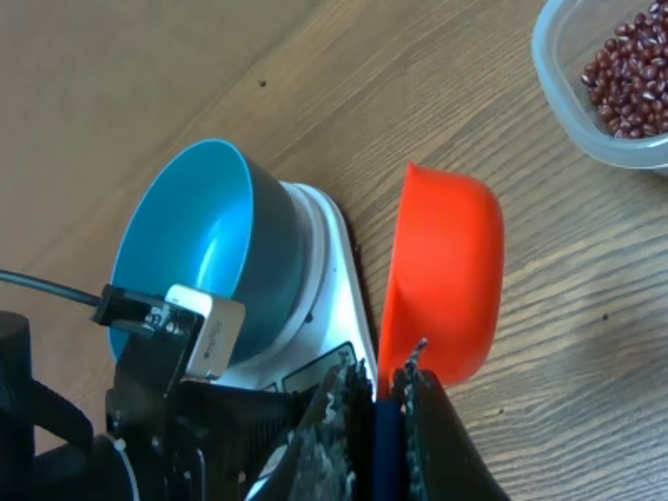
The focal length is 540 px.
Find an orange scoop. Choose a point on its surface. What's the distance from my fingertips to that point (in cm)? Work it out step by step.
Where the fingertips would meet: pixel (398, 397), depth ≈ 9.5 cm
Orange scoop: pixel (446, 269), depth ≈ 12.6 cm
Ahead = object depth - fingertip depth = 12.6 - 9.5 = 3.1 cm
Right of the fingertips ≈ 1.1 cm
Down from the fingertips ≈ -1.8 cm
Total distance = sqrt(ahead^2 + right^2 + down^2) = sqrt(3.1^2 + 1.1^2 + (-1.8)^2) = 3.7 cm
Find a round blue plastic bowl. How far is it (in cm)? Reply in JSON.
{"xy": [212, 241], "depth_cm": 44.1}
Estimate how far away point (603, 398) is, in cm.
26.7
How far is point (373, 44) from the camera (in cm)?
48.5
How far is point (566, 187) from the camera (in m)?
0.318
